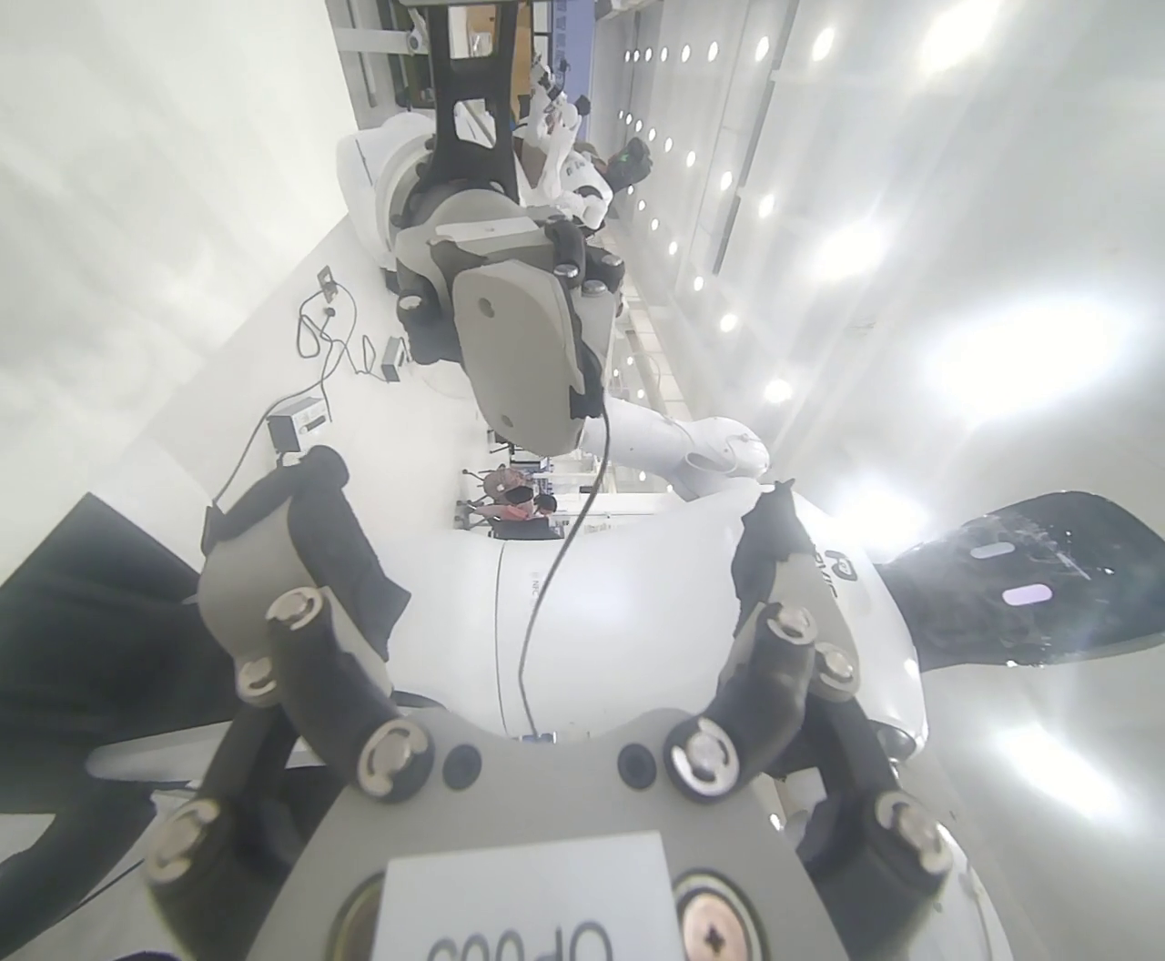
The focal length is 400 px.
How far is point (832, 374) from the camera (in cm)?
414.0
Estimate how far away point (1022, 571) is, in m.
0.422
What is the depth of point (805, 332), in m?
4.364
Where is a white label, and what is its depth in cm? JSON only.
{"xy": [592, 899], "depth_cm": 4.8}
